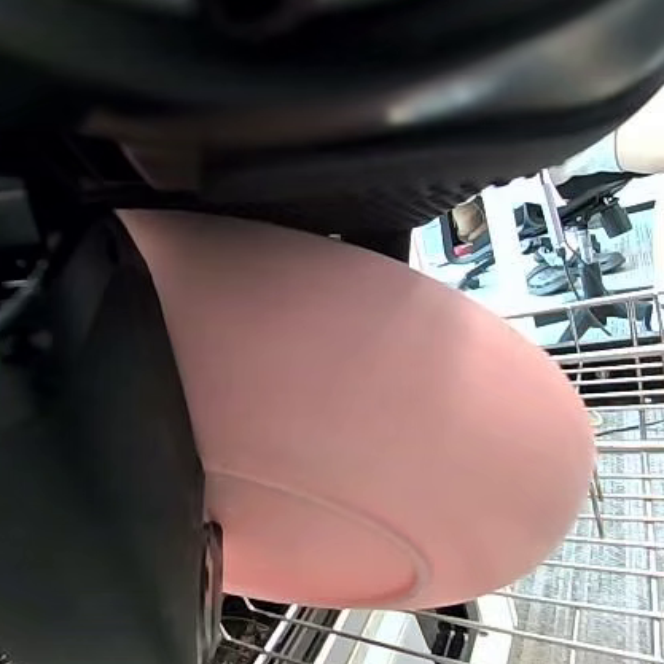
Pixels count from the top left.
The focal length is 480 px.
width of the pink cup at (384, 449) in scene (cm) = 6.6
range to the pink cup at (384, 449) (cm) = 8.9
